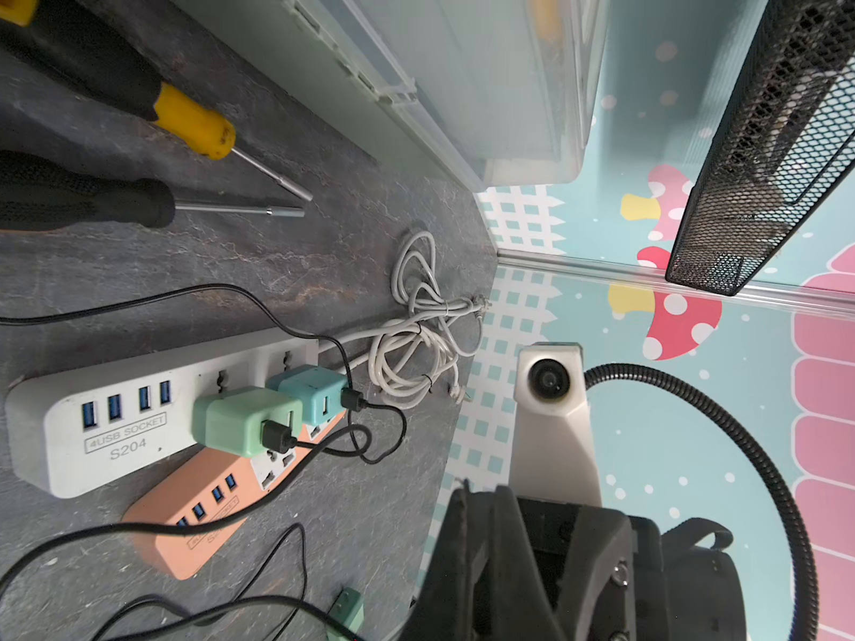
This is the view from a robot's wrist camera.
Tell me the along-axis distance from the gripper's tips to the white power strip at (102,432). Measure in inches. 2.7 in
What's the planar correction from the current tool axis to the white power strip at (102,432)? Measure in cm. left by 18.4 cm / down by 4.0 cm
